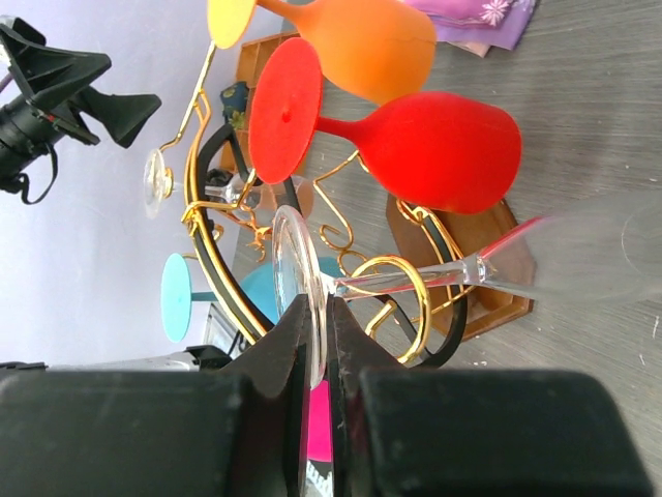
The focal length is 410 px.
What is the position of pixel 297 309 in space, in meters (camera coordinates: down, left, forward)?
(0.017, 0.009, 0.123)

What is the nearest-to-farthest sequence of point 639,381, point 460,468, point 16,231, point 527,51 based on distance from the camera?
point 460,468 < point 639,381 < point 527,51 < point 16,231

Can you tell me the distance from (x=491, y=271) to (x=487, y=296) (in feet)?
0.801

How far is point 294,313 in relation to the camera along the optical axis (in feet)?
0.389

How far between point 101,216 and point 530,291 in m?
0.802

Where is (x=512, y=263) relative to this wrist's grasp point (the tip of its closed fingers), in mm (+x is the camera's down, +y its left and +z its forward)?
(-13, -83, 26)

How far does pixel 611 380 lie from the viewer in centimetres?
32.1

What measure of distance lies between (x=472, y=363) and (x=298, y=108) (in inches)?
12.95

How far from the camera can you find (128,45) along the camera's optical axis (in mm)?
718

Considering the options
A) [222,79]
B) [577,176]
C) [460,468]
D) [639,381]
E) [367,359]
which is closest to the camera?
[460,468]

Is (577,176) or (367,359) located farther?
(577,176)

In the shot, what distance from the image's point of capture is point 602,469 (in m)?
0.030

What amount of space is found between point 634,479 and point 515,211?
1.320ft

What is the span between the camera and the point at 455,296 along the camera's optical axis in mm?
393

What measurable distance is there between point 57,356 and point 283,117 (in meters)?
0.837

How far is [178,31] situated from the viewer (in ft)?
2.476

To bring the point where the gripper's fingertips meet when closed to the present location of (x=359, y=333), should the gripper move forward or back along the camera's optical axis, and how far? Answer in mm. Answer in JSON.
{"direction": "back", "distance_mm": 48}

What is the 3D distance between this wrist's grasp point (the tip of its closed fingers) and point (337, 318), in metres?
0.036

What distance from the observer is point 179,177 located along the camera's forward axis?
33.01 inches

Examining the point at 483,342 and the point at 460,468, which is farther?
the point at 483,342

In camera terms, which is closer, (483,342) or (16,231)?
(483,342)

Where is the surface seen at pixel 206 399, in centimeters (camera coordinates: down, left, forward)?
(1.2, 1.0, 3.4)

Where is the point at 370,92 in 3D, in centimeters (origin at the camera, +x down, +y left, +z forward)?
(-13.6, -3.8, 34.4)

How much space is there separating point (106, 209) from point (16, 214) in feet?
0.464

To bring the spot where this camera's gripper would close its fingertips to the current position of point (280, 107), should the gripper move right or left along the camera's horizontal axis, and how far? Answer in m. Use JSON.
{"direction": "left", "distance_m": 0.022}

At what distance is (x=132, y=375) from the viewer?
0.035 meters

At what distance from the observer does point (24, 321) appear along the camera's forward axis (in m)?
0.762
